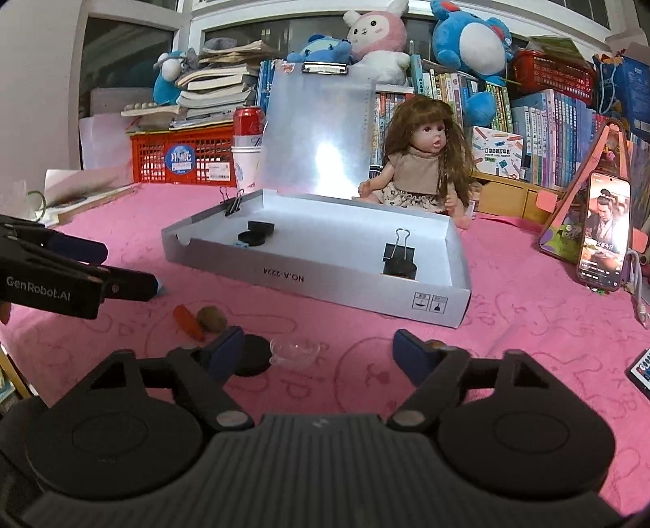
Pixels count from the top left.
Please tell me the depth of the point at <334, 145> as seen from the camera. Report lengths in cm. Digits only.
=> 58.2
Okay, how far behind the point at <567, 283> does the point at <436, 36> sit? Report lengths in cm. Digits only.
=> 21.8
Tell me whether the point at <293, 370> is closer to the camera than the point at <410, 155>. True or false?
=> True
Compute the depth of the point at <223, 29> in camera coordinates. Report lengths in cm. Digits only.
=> 77.3
